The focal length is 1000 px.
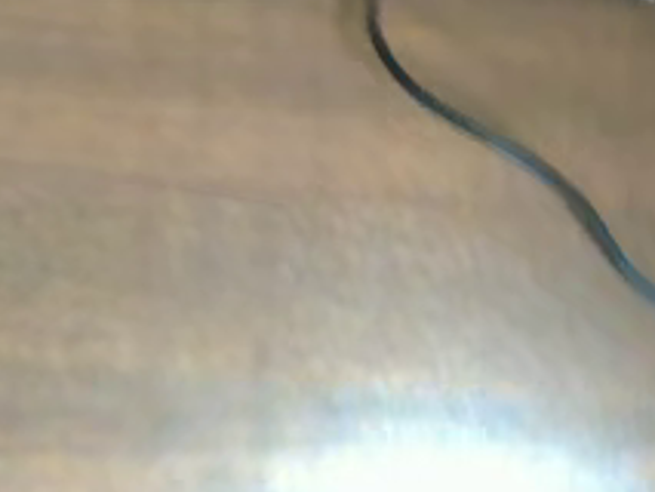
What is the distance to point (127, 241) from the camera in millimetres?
448

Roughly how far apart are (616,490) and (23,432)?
0.276 m

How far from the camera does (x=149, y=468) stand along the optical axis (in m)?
0.447

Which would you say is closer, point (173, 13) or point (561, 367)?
point (173, 13)

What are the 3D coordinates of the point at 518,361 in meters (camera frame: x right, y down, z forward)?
(0.089, 0.053, 0.484)

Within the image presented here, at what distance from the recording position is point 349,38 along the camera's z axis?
0.472 m

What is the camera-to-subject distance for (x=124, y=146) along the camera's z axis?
0.449m

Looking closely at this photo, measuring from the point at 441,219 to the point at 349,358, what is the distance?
0.257 feet

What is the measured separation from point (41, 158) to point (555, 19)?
0.257 metres

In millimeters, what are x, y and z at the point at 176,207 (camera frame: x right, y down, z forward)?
(-69, -18, 453)

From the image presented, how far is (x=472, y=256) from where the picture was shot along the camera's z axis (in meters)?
0.481

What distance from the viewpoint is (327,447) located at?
46.4cm

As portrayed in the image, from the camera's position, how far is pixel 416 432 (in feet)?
1.551

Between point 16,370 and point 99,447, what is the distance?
0.162 feet

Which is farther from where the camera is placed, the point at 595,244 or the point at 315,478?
the point at 595,244

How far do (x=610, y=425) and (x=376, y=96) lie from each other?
19.2cm

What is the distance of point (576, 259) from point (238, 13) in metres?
0.201

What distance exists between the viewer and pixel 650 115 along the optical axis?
502 millimetres

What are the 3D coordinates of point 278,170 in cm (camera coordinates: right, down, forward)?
(-2.3, -3.5, 46.3)

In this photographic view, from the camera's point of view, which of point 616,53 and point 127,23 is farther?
point 616,53

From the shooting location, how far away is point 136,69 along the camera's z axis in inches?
17.73
